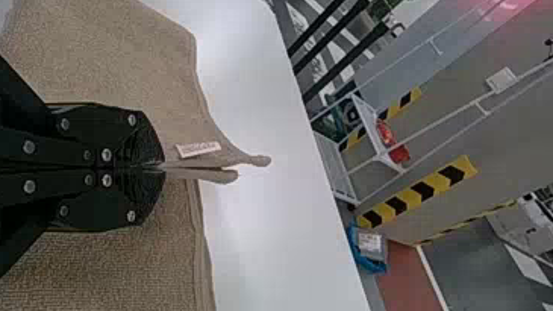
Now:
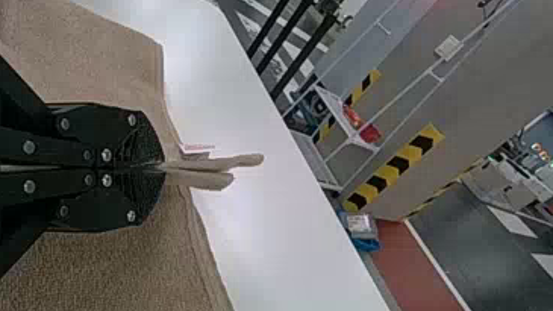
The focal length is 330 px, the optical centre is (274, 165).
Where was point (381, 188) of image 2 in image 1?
[399, 211]
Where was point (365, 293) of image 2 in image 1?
out of view
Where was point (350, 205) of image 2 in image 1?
[364, 221]
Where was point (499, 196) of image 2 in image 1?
[520, 237]
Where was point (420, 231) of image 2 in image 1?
[431, 260]
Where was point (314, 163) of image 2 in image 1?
[335, 172]
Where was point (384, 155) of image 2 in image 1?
[409, 178]
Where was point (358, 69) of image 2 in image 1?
[399, 84]
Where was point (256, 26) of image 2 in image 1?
[303, 20]
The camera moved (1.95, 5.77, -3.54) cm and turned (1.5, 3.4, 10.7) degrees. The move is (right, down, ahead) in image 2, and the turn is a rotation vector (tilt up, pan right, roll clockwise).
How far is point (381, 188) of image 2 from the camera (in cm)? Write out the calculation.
Match in image 1: (399, 211)
Lens distortion: small
Corrected for the turn = (399, 211) rotated by (-1.5, -3.4, -10.7) degrees = (385, 197)
Parallax in y = 197 - 188 = 9 px, too small to triangulate
Estimated depth: about 218.4 cm
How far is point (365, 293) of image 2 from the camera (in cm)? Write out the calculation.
Match in image 1: out of view, so can't triangulate
Estimated depth: about 38.2 cm
